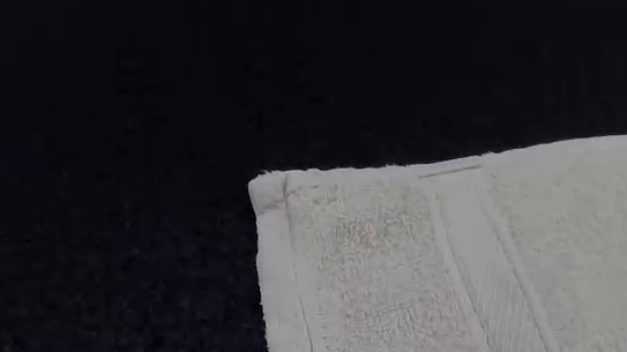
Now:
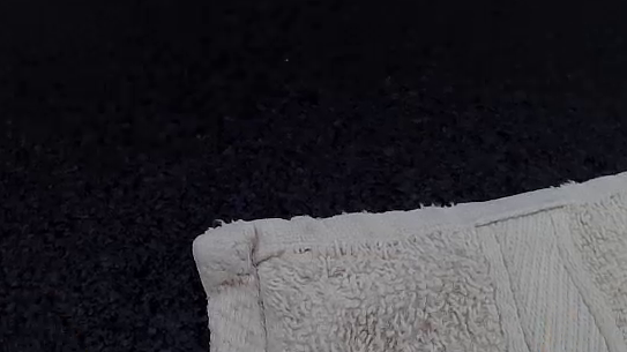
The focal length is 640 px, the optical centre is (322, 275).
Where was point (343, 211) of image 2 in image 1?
[338, 167]
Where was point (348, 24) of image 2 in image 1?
[345, 51]
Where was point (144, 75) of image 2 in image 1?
[211, 83]
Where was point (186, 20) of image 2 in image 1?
[236, 46]
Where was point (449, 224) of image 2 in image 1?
[401, 174]
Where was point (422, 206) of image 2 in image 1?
[386, 165]
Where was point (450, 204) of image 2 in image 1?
[405, 165]
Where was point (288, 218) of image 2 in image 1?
[305, 170]
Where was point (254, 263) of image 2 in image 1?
[285, 194]
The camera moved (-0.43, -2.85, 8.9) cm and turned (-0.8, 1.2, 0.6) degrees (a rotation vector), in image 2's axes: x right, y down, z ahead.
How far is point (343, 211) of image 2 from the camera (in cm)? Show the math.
Same point in image 1: (338, 167)
Lens distortion: small
Without the rotation = (338, 167) rotated by (0.8, -1.2, -0.6) degrees = (323, 158)
Disparity in y = 158 − 211 = -53 px
Pixels from centre = 158 − 275 = -117 px
Depth = (focal length × move down − pixels from centre × move ahead) / disparity = (640 × (-2.85) − (-117) × 8.9) / (-53) = (-1824 − (-1041.3)) / (-53) = -782.7 / (-53) = 14.8 cm
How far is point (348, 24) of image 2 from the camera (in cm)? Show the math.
Same point in image 1: (345, 51)
Lens distortion: too large to triangulate
Estimated depth ≈ 17.5 cm
